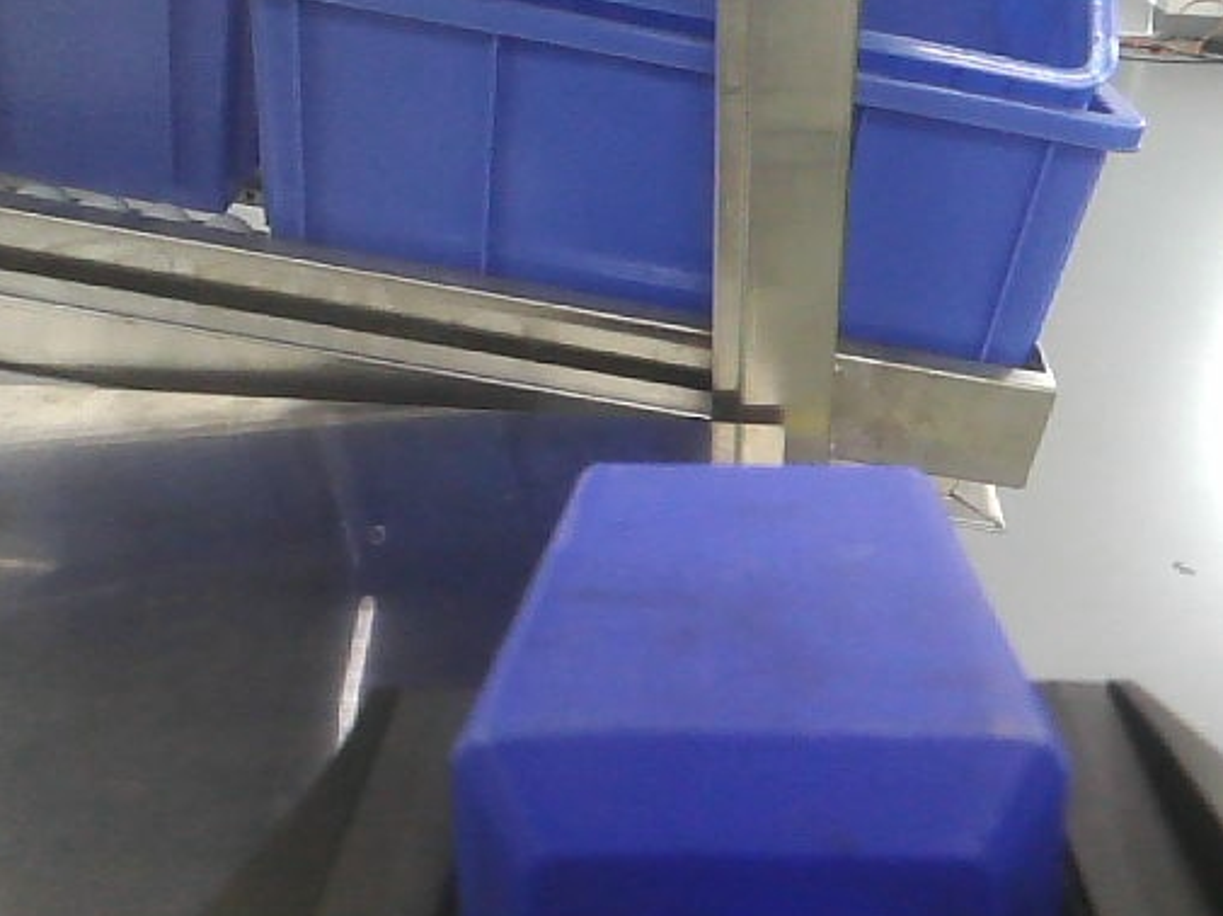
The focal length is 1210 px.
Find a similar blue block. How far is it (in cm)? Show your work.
Position in the image: (761, 759)
Endpoints: (456, 763), (1064, 763)
Span in pixels = 1064 − 456 = 608 px
Real span ≈ 3.9 cm
Depth = focal length × real span ÷ span in pixels = 1210 × 3.9 ÷ 608 = 7.8 cm
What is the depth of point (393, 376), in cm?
63.2
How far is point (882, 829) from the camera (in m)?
0.075
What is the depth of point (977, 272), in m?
0.651
